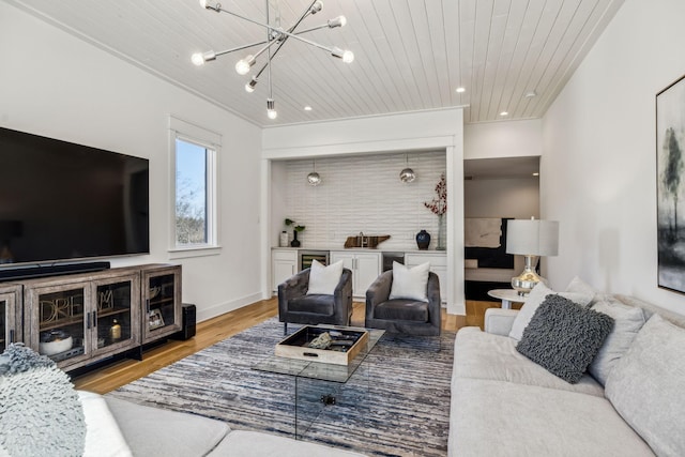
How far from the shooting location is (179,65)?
370cm

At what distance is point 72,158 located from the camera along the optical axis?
295 centimetres

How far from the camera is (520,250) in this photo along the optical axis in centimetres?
317

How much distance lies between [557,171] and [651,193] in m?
2.52

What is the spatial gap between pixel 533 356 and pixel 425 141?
3692 millimetres

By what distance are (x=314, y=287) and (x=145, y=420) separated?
2861 millimetres

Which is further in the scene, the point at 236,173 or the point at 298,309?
the point at 236,173

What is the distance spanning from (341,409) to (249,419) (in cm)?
59

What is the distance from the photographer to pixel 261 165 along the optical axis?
598 cm

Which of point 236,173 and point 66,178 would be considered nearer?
point 66,178

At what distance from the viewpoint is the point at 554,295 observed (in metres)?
2.26

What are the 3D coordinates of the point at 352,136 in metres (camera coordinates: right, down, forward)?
(0.16, -1.43, 5.56)

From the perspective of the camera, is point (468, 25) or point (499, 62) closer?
point (468, 25)

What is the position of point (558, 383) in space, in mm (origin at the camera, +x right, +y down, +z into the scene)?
(1095, 788, 1821)

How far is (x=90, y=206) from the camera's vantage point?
3.09 meters

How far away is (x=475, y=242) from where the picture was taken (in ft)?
27.6

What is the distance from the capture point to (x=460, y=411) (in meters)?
1.58

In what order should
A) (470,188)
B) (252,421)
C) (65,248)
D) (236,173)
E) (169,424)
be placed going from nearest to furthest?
(169,424) < (252,421) < (65,248) < (236,173) < (470,188)

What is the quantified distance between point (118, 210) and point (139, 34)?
1564 millimetres

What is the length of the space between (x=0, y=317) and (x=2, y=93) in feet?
5.36

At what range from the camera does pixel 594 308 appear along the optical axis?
208 cm

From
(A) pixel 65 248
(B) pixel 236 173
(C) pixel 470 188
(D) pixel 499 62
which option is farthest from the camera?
(C) pixel 470 188

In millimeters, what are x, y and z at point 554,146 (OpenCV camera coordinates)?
(2761, -1071, 4660)
